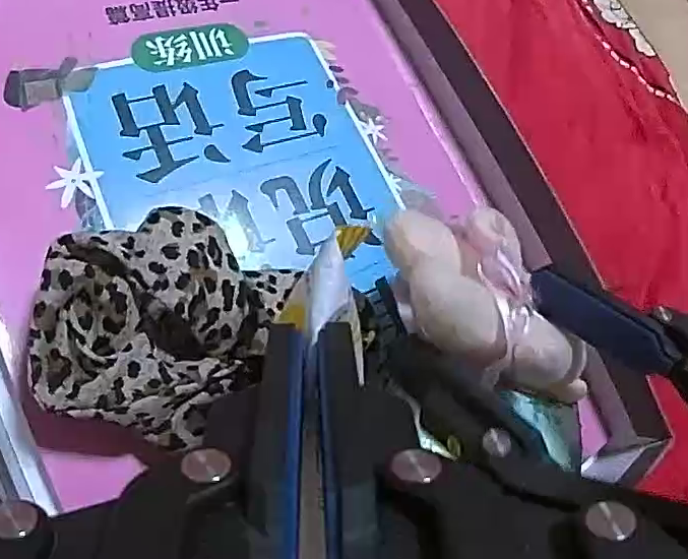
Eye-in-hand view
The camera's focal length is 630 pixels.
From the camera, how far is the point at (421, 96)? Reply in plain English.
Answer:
Relative to the camera, the point at (421, 96) sits at a depth of 27.8 cm.
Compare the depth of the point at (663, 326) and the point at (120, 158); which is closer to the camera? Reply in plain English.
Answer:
Comparing the point at (663, 326) with the point at (120, 158), the nearer to the camera is the point at (663, 326).
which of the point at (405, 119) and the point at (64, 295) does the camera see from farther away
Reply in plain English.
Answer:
Between the point at (405, 119) and the point at (64, 295), the one lying at greater depth is the point at (405, 119).
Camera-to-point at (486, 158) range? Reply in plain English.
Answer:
From the viewpoint of this photo, the point at (486, 158) is 26.9 cm away.
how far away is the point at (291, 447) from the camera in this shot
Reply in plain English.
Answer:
From the viewpoint of this photo, the point at (291, 447) is 9.0 cm away.
